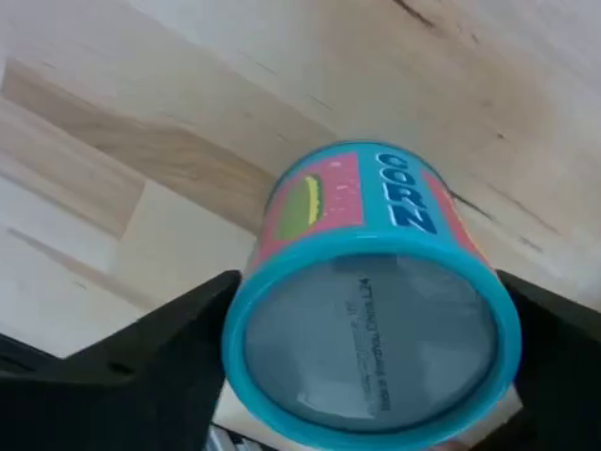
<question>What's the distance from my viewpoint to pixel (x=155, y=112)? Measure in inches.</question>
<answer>Maybe 5.5 inches.</answer>
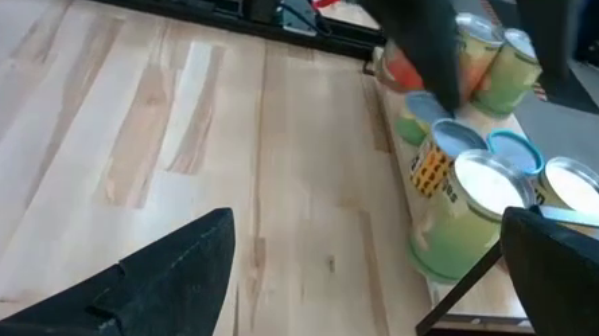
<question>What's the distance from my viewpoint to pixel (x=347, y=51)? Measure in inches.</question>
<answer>Maybe 26.2 inches.</answer>
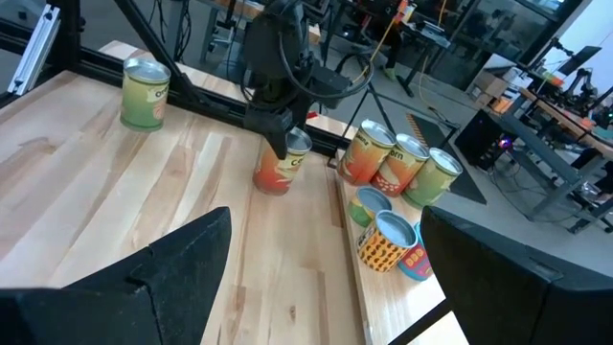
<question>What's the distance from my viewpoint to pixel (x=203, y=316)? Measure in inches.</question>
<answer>Maybe 3.3 inches.</answer>
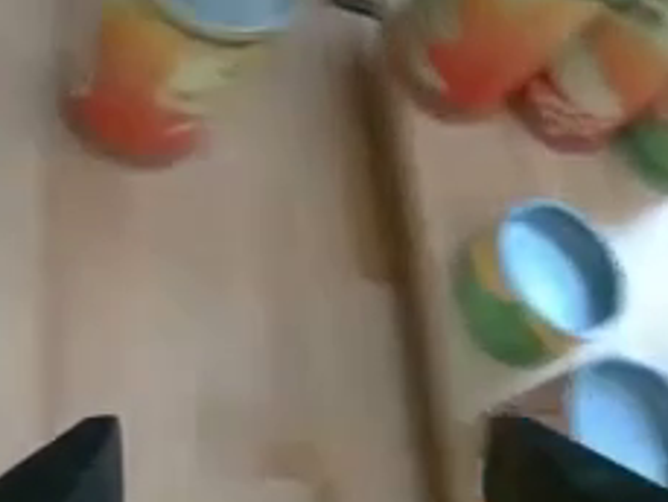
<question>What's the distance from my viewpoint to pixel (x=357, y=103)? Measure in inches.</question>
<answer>Maybe 19.6 inches.</answer>
